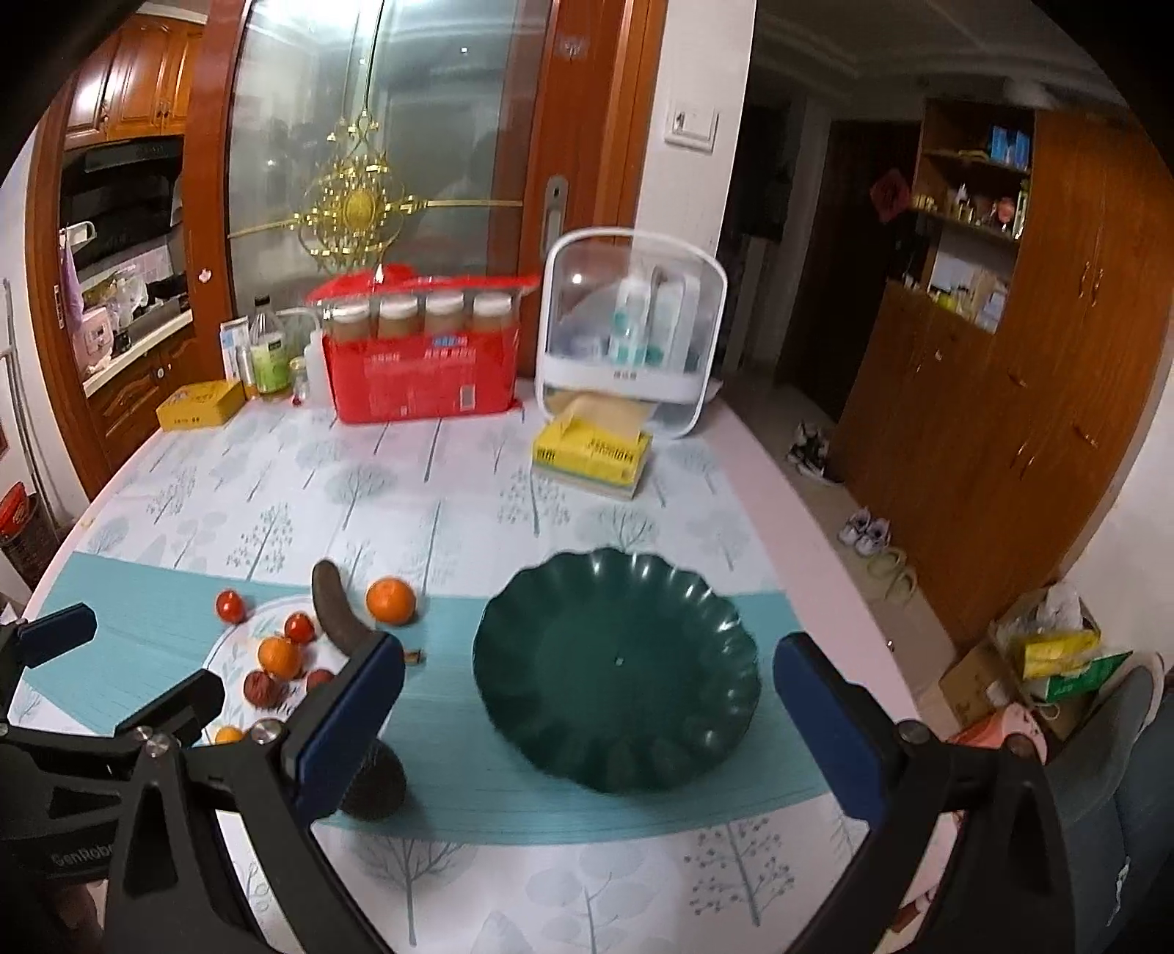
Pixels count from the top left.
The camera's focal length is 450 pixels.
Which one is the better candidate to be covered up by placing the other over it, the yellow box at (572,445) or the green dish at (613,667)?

the yellow box

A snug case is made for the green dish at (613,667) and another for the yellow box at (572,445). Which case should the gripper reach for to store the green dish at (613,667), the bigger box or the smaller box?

the bigger box

